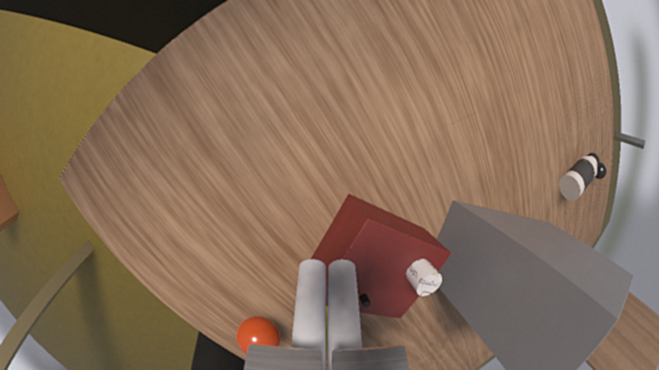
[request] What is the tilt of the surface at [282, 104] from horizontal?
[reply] 0°
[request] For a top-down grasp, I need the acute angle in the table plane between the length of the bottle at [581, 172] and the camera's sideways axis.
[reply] 23°
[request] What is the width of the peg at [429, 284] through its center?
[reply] 2.1 centimeters
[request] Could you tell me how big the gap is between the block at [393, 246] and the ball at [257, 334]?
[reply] 6.5 centimeters
